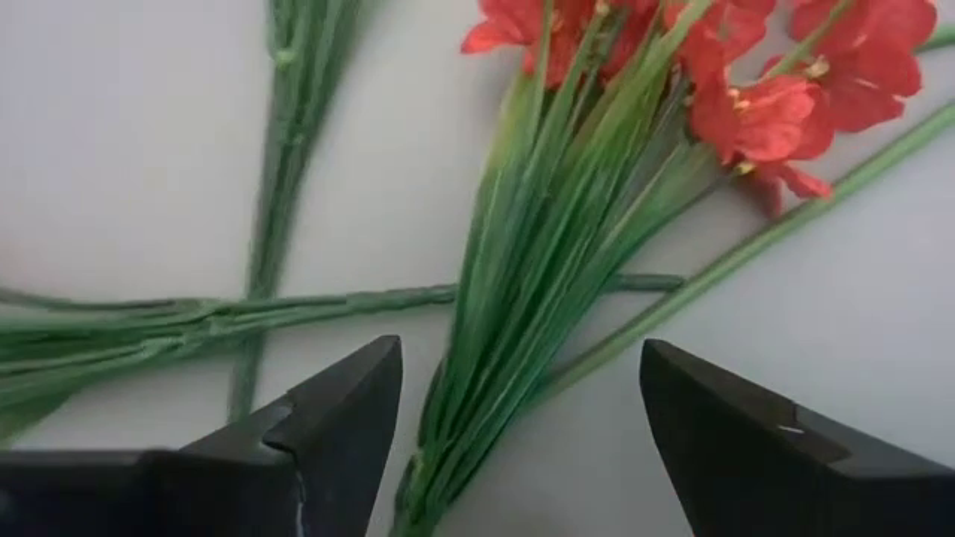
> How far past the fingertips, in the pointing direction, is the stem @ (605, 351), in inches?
0.7 in.
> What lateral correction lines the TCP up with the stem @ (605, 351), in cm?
About 2.3 cm right, I think.
